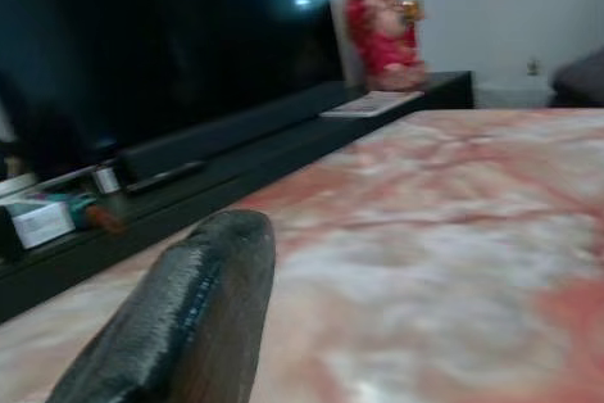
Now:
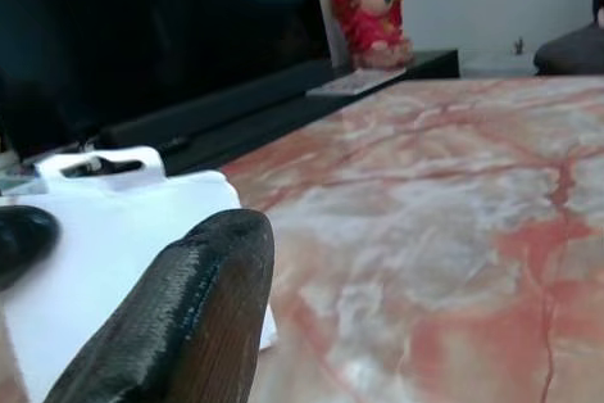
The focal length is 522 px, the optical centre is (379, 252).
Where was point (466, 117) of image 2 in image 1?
[491, 152]
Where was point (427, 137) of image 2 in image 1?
[452, 175]
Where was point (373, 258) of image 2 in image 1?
[401, 317]
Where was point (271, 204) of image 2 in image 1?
[290, 249]
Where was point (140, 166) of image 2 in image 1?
moved
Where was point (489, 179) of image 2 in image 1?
[521, 225]
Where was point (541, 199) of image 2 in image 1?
[578, 251]
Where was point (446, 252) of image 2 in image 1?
[480, 313]
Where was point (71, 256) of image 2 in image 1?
moved
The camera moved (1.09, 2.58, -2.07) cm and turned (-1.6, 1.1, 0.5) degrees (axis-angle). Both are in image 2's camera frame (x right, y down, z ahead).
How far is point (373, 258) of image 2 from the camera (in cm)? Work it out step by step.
In image 1: (401, 317)
Lens distortion: small
Without the rotation = (401, 317) rotated by (1.6, -1.1, -0.5) degrees = (391, 302)
Parallax in y = 302 - 258 = 44 px
Pixels from centre = 302 - 252 = 50 px
Depth = (focal length * move down - pixels from centre * move ahead) / parallax = (522 * 2.58 - 50 * (-2.07)) / 44 = (1346.76 - (-103.5)) / 44 = 1450.26 / 44 = 33.0 cm
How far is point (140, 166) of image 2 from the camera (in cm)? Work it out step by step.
In image 1: it moved, so can't triangulate
Estimated depth ≈ 23.9 cm
